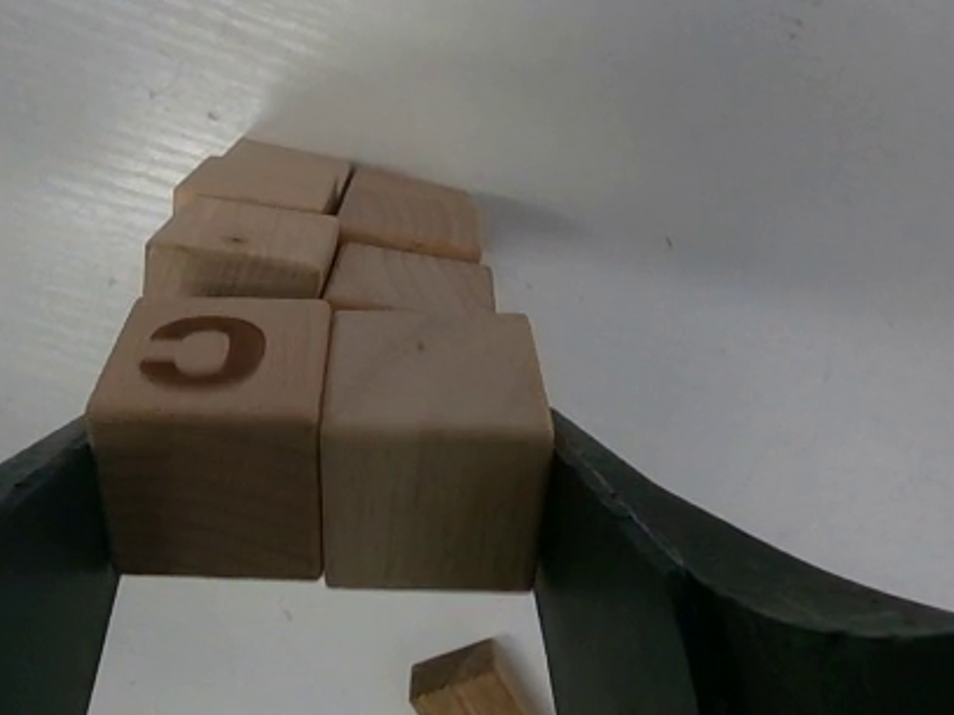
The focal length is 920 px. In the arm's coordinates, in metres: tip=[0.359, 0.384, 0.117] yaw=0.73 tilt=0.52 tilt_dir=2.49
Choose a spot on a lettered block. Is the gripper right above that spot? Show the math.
Lettered block: pixel (204, 410)
Spot straight below the gripper: (327, 426)
Gap right in the image ≈ -0.012 m
Gap up in the image ≈ 0.017 m
Image right, in the arm's axes = (cos(yaw), sin(yaw)) = (cos(0.73), sin(0.73)) = (0.745, 0.667)
Image up, in the arm's axes = (-sin(yaw), cos(yaw)) = (-0.667, 0.745)
Move = gap right · image right + gap up · image up = -0.012 · (0.745, 0.667) + 0.017 · (-0.667, 0.745) = (-0.020, 0.005) m
New position = tip + move = (0.359, 0.384) + (-0.020, 0.005) = (0.339, 0.389) m
Distance to move = √((-0.020)² + 0.005²) = 0.021 m
Lined up (within 0.02 m)? 0.021 ≥ 0.02, so no
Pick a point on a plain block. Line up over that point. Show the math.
Plain block: pixel (225, 248)
Spot straight below the gripper: (327, 426)
Gap right in the image ≈ -0.018 m
Gap up in the image ≈ 0.026 m
Image right, in the arm's axes = (cos(yaw), sin(yaw)) = (cos(0.73), sin(0.73)) = (0.745, 0.667)
Image up, in the arm's axes = (-sin(yaw), cos(yaw)) = (-0.667, 0.745)
Move = gap right · image right + gap up · image up = -0.018 · (0.745, 0.667) + 0.026 · (-0.667, 0.745) = (-0.031, 0.007) m
New position = tip + move = (0.359, 0.384) + (-0.031, 0.007) = (0.328, 0.391) m
Distance to move = √((-0.031)² + 0.007²) = 0.032 m
Lined up already (within 0.02 m)? 0.032 ≥ 0.02, so no
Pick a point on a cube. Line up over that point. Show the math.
Cube: pixel (391, 211)
Spot straight below the gripper: (327, 426)
Gap right in the image ≈ 0.005 m
Gap up in the image ≈ 0.022 m
Image right, in the arm's axes = (cos(yaw), sin(yaw)) = (cos(0.73), sin(0.73)) = (0.745, 0.667)
Image up, in the arm's axes = (-sin(yaw), cos(yaw)) = (-0.667, 0.745)
Move = gap right · image right + gap up · image up = 0.005 · (0.745, 0.667) + 0.022 · (-0.667, 0.745) = (-0.011, 0.020) m
New position = tip + move = (0.359, 0.384) + (-0.011, 0.020) = (0.348, 0.404) m
Distance to move = √((-0.011)² + 0.020²) = 0.023 m
Lined up already (within 0.02 m)? 0.023 ≥ 0.02, so no
